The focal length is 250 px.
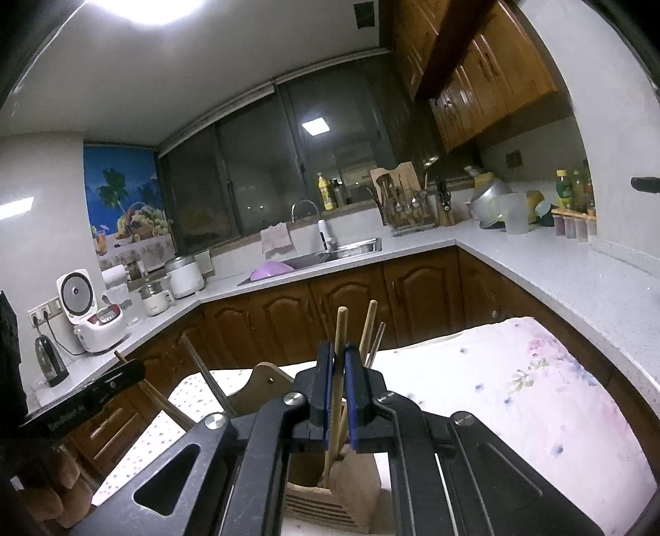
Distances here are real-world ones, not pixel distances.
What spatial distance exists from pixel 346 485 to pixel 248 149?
7.065 ft

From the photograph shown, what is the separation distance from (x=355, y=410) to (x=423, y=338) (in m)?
1.231

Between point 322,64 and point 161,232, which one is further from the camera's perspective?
point 161,232

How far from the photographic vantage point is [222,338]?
4.626 feet

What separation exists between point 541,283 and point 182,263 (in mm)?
1870

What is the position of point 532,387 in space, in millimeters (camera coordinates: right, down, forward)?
(274, 145, 251)

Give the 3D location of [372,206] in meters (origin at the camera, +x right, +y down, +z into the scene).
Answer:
(0.238, -0.490, 1.568)

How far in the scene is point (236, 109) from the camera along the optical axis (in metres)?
1.612

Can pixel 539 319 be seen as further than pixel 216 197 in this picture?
No

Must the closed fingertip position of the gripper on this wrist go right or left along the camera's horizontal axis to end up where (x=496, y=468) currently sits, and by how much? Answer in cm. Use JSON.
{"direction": "right", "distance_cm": 4.3}

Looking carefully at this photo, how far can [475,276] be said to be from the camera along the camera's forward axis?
0.858 metres

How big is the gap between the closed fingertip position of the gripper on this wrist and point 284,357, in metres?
1.330

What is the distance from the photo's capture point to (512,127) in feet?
2.551

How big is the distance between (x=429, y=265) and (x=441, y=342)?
2.395 ft

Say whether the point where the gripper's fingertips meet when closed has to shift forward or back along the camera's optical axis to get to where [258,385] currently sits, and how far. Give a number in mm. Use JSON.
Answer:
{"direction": "forward", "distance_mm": 73}

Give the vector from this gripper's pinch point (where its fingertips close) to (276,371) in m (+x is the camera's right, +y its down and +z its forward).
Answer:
(-0.048, 0.034, 0.062)

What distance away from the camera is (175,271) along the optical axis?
1.495 metres

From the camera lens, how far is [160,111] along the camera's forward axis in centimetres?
130.0

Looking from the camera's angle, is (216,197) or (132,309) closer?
(132,309)

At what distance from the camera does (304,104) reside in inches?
62.77

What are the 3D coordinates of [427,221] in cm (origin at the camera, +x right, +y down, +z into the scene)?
(55.6, -37.0, 142.5)

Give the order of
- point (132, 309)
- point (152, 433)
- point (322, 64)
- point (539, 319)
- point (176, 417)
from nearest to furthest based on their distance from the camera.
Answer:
1. point (176, 417)
2. point (152, 433)
3. point (539, 319)
4. point (132, 309)
5. point (322, 64)

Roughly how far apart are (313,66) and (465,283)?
1.879 m

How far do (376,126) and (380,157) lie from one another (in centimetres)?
25.0

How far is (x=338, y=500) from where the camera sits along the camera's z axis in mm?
128

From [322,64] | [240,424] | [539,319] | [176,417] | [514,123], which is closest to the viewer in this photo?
[240,424]

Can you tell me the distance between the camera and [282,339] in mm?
1332
